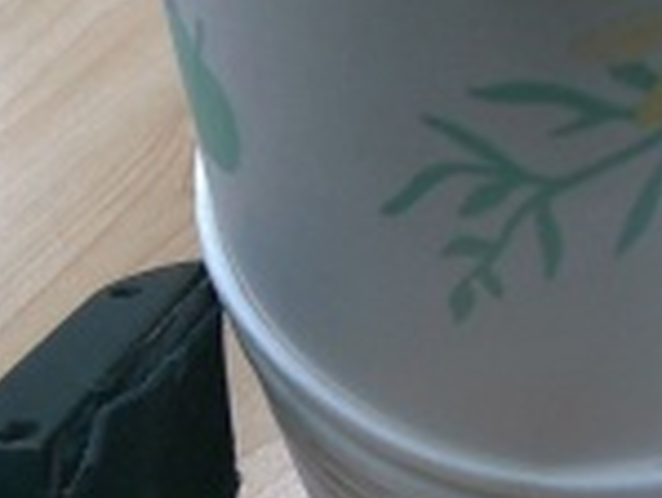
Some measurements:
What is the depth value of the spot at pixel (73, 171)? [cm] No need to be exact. It's 25 cm away.
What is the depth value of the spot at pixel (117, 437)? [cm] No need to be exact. It's 8 cm away.
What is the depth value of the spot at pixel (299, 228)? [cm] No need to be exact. It's 6 cm away.
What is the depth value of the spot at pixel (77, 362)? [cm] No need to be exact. It's 8 cm away.
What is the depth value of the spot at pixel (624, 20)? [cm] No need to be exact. It's 4 cm away.
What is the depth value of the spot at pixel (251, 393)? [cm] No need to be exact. It's 20 cm away.
